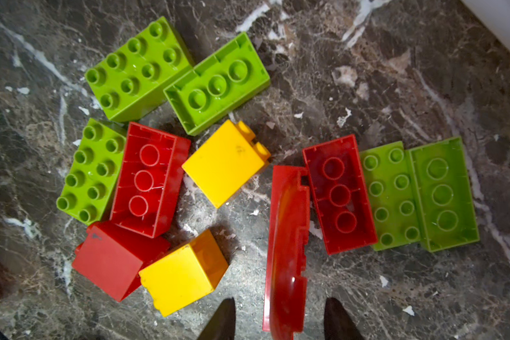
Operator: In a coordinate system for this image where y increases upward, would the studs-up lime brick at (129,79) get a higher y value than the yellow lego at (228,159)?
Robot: yes
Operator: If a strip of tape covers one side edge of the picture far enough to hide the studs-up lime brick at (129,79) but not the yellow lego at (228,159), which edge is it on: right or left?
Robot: left
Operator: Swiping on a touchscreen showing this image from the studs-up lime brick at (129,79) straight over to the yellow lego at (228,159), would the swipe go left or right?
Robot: right
